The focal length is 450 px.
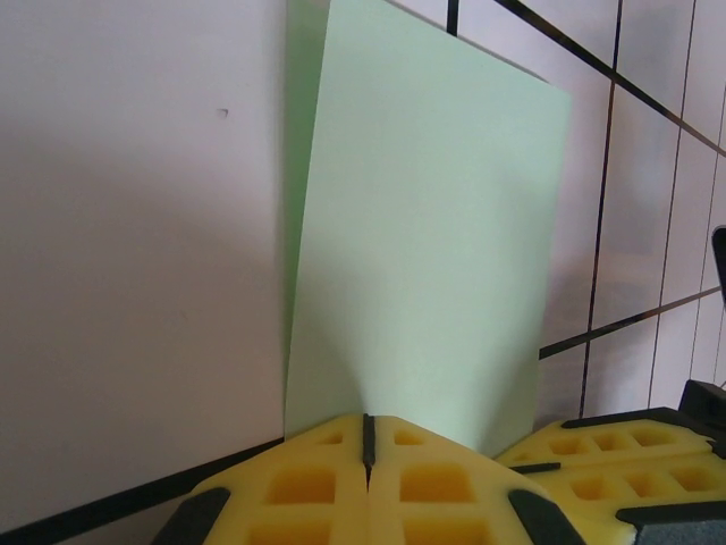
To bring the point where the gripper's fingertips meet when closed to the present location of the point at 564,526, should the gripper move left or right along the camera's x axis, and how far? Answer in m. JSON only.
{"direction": "right", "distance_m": 0.024}

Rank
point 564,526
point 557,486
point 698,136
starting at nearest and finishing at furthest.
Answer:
1. point 564,526
2. point 557,486
3. point 698,136

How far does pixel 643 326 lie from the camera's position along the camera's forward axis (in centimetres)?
20.7

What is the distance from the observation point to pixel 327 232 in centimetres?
7.7

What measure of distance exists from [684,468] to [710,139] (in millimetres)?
215

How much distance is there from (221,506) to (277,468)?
0.040 ft

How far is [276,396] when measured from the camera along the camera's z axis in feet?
0.245

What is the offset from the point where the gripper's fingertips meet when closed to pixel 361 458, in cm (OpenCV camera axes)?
(-0.1, -0.4, -2.1)

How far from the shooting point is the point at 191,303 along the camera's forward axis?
0.063 metres

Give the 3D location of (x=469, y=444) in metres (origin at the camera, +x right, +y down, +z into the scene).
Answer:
(0.028, 0.044, 0.117)

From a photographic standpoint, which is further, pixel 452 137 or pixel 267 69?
pixel 452 137

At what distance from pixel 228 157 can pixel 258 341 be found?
28mm

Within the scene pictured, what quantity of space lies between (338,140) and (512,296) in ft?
0.231

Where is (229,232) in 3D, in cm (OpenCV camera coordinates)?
(-1.9, -0.6, 6.6)

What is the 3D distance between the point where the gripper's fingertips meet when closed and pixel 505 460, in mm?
56

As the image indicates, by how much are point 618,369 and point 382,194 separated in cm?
16.0

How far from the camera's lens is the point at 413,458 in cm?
7.3

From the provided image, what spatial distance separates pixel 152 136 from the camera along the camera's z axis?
0.187 ft

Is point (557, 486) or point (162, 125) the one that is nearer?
point (162, 125)

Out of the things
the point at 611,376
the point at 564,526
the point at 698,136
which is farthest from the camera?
the point at 698,136

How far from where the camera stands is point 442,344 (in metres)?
0.104

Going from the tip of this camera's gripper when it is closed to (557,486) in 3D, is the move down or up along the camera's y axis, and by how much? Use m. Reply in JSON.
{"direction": "down", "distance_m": 0.021}

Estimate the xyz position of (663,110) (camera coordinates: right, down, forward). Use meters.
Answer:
(0.128, -0.070, 0.189)

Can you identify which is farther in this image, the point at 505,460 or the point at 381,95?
the point at 505,460

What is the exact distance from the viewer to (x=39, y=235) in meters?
0.050

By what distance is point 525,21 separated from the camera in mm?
110

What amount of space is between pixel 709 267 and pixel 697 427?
20.6cm
